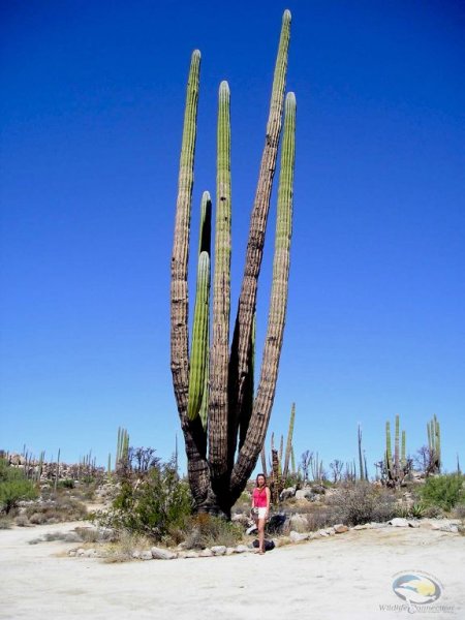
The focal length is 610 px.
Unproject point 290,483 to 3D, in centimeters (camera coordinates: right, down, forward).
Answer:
(248, 734, 2608)

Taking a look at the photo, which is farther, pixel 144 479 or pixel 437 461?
pixel 437 461

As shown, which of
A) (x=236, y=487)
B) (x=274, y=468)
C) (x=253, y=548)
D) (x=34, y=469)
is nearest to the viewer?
(x=253, y=548)

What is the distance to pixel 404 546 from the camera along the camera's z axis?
28.7 feet

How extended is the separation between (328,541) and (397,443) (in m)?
19.5

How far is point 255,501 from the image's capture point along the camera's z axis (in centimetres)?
992

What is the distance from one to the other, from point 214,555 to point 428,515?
19.7ft

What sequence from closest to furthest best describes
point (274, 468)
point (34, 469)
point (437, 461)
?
point (274, 468), point (437, 461), point (34, 469)

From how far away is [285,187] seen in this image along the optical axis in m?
11.9

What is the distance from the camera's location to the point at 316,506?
64.4ft

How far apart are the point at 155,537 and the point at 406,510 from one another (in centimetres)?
516

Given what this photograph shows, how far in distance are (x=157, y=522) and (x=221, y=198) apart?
19.9 feet

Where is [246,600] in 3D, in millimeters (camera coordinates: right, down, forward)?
(134, 2787, 5891)

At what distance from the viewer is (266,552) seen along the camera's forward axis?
9211 millimetres

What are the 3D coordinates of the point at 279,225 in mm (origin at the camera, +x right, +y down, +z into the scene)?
(897, -1608, 11734)

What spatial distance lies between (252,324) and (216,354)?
1190mm

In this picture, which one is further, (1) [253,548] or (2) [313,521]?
(2) [313,521]

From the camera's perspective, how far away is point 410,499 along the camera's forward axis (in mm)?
20359

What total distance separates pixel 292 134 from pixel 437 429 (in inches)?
851

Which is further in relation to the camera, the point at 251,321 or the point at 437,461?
the point at 437,461

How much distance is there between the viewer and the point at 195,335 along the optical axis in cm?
1116

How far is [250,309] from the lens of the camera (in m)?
11.6

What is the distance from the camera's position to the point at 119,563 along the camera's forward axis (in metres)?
8.88
